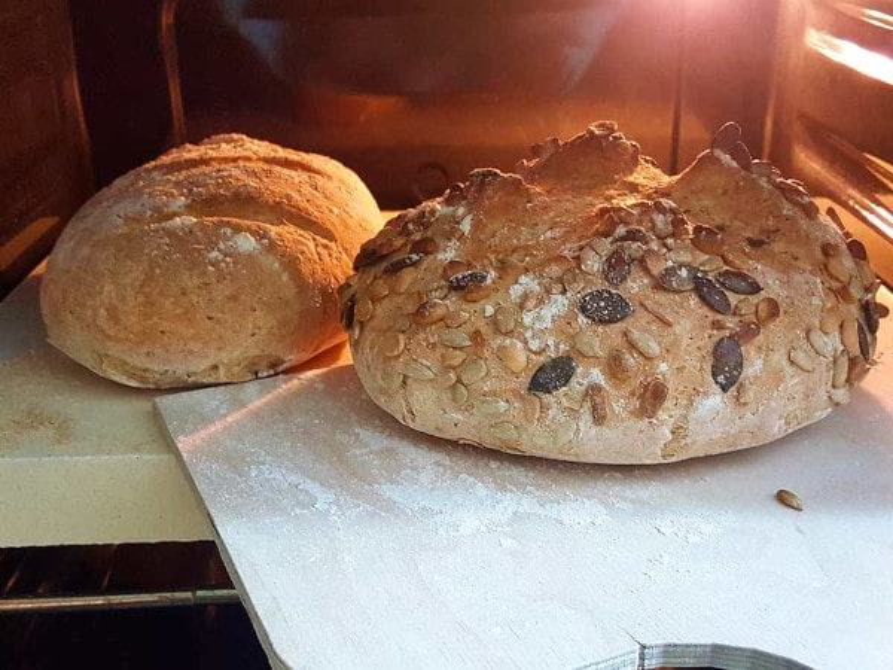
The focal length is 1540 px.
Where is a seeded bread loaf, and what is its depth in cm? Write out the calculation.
Location: (615, 305)
Edge pixels: (343, 314), (874, 301)
Apparent size = sqrt((874 - 343)^2 + (314 - 301)^2) = 531 px
Real size ≈ 18.0 cm
Distance = focal length * real size / apparent size = 1540 * 18.0 / 531 = 52.2 cm
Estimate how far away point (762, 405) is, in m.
0.513
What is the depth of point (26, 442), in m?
0.538
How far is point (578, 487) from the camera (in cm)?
51.1
